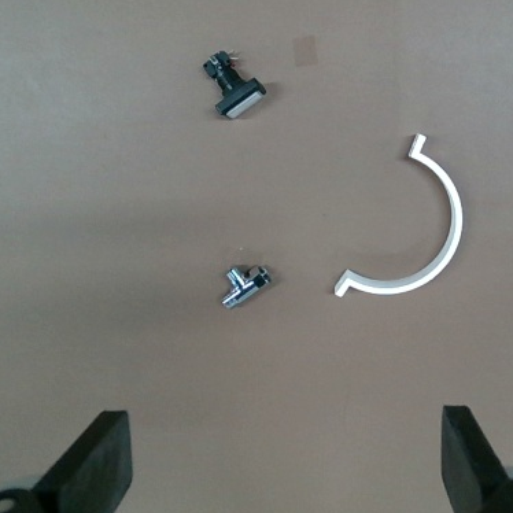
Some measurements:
Left/right offset of the white curved strip located at <350, 279> with respect to the end effector? [metres] Answer in a sentence.
Answer: The left-right offset of the white curved strip located at <350, 279> with respect to the end effector is 0.040 m to the right.
Tell me how much farther the gripper must advance to line up with the white curved strip located at <350, 279>. [metres] Answer in a sentence.
Answer: Only counting the approach direction, the white curved strip located at <350, 279> is forward of the fingertip plane by 0.418 m.
